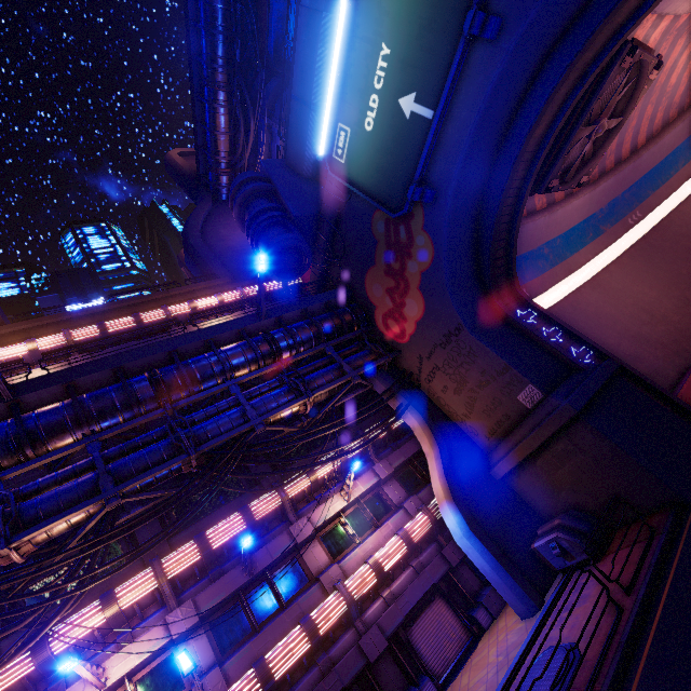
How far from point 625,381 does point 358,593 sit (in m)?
13.4

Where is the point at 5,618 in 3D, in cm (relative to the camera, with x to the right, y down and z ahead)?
(-921, 739, 937)

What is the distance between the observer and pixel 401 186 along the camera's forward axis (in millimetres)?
14117

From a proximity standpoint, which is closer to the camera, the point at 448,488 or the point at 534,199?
the point at 448,488

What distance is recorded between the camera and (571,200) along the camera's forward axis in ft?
65.9

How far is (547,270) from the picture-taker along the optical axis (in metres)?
19.7

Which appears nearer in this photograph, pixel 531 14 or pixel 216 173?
pixel 531 14

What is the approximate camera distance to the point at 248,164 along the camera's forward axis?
42344mm

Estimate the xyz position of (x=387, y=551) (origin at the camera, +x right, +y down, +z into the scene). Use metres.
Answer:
(1.75, 8.66, 14.55)

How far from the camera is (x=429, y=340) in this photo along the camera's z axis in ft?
54.1

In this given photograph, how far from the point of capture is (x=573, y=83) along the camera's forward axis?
12.9m

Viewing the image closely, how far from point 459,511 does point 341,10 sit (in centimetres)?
1957

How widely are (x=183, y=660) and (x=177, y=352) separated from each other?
1003cm

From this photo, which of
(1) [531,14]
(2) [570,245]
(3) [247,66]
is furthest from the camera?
(3) [247,66]

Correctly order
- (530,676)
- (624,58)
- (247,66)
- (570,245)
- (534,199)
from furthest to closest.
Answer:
(247,66), (570,245), (534,199), (624,58), (530,676)

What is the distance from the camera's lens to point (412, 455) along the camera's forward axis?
18.8m

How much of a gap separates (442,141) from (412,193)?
6.56ft

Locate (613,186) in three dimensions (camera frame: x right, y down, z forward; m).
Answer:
(17.18, -10.20, 22.12)

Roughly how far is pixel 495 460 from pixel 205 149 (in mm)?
41690

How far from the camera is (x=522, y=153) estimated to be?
13.5 m

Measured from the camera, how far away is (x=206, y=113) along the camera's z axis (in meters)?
35.6

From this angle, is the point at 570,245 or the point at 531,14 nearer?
the point at 531,14

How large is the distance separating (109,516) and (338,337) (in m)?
11.8
